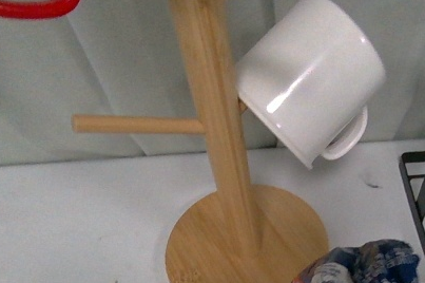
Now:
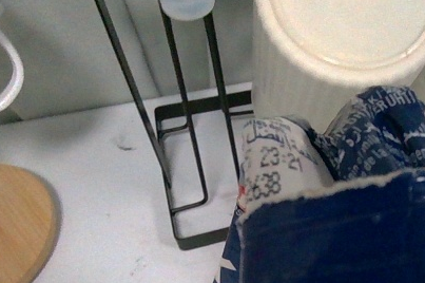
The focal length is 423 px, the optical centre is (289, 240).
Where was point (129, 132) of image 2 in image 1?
[374, 170]
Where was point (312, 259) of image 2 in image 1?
moved
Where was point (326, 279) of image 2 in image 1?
moved
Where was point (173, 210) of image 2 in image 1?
out of view
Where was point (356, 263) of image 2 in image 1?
moved
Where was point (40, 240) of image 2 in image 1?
hidden
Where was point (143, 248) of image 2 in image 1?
hidden
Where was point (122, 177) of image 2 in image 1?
[374, 212]
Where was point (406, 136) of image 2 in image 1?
on the gripper
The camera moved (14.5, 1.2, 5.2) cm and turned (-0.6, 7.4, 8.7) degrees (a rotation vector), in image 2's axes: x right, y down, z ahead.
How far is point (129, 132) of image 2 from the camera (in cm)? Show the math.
Match in image 1: (374, 170)
Lens distortion: small
Corrected for the turn = (374, 170) rotated by (0.6, -7.4, -8.7) degrees = (307, 159)
Parallax in x = 307 - 129 = 178 px
Pixels from centre = 307 - 289 = 18 px
Depth = (focal length * move right - pixels from centre * move ahead) / parallax = (423 * 14.5 - 18 * 5.2) / 178 = (6133.5 - 93.6) / 178 = 6039.9 / 178 = 33.9 cm
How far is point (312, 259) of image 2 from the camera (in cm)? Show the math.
Match in image 1: it moved, so can't triangulate
Estimated depth ≈ 5.6 cm
